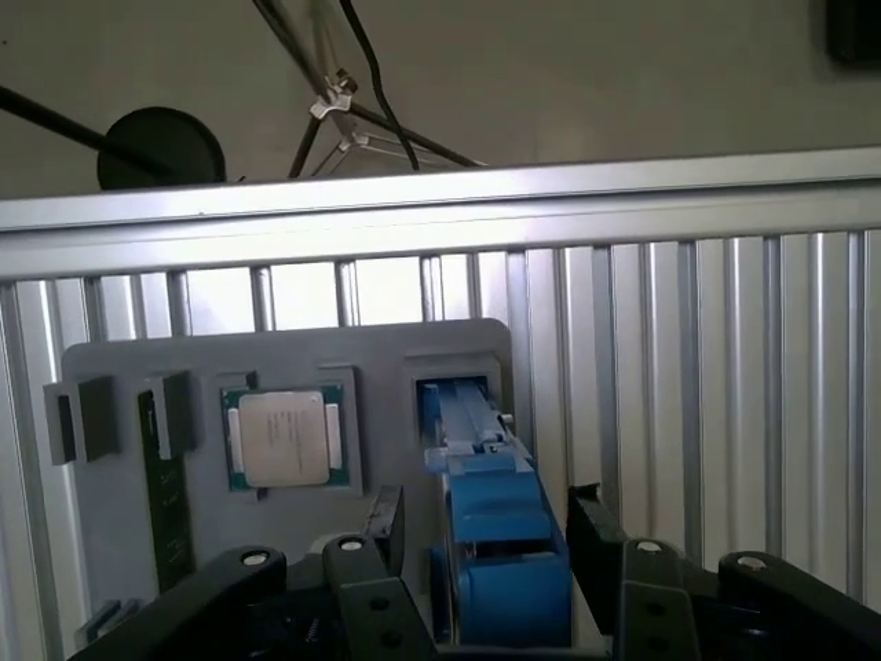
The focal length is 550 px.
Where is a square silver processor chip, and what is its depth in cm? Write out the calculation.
Location: (282, 423)
Edge pixels: (281, 393), (287, 486)
Apparent size = √((287 − 281)² + (486 − 393)²) = 93 px
Actual size ≈ 4.2 cm
Depth = focal length × actual size / apparent size = 550 × 4.2 / 93 = 24.8 cm
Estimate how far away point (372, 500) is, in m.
0.25
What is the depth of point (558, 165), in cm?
25.3
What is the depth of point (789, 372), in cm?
26.0
